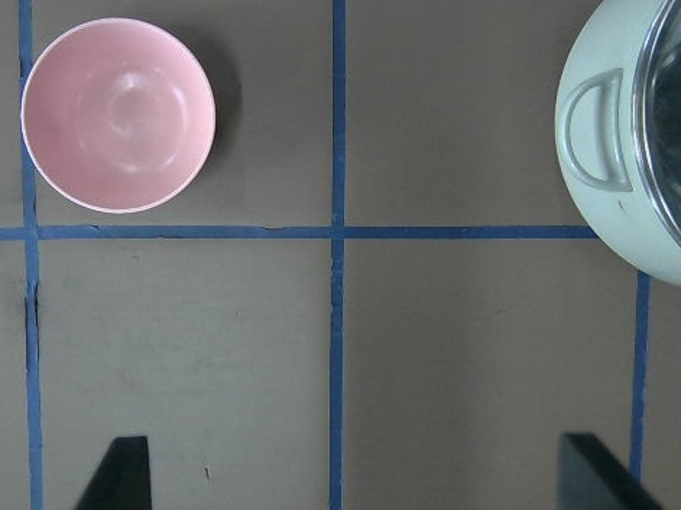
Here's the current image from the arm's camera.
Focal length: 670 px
Distance from the jaw tips to the pot @ x=605, y=135 along the approach axis? In metres, please. No need to be exact. Tell me briefly.
Answer: Estimated 0.26 m.
how far should the hand go to the side and up or down to be in front of the pot @ x=605, y=135
In metres, please. No need to be exact. Tell me briefly.
Answer: 0.18 m to the right and 0.08 m up to line up with the pot @ x=605, y=135.
